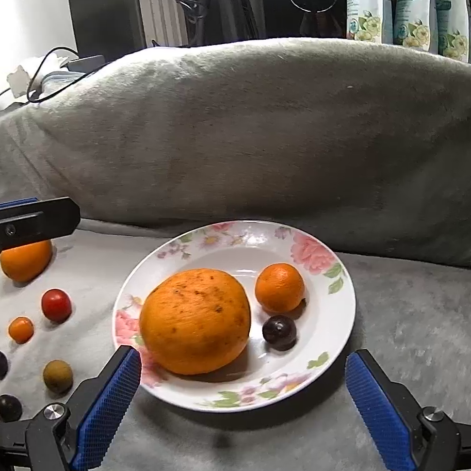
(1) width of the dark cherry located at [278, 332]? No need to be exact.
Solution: Somewhere near 2 cm.
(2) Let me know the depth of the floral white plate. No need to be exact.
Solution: About 18 cm from the camera.
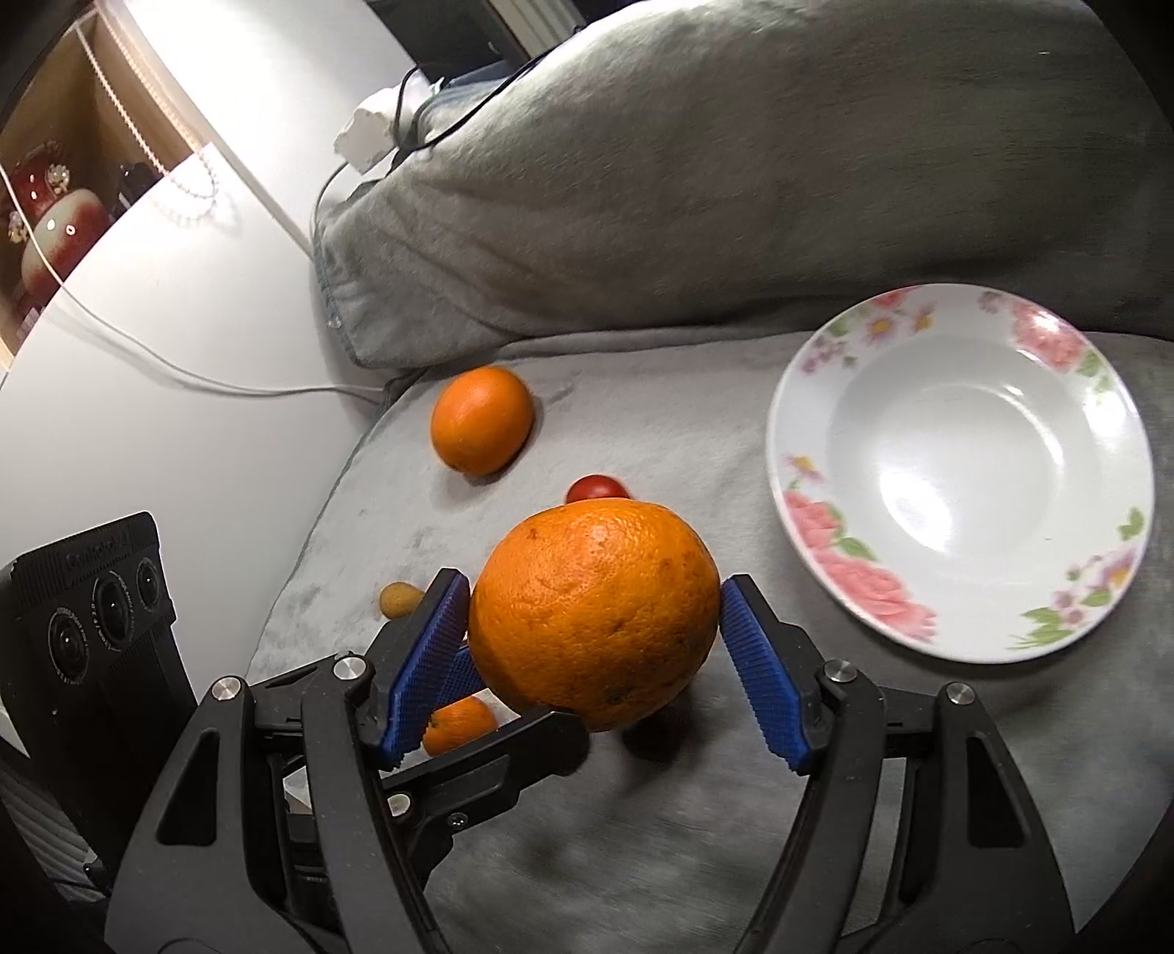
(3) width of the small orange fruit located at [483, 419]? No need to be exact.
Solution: Somewhere near 6 cm.
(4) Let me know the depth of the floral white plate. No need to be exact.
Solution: About 14 cm from the camera.
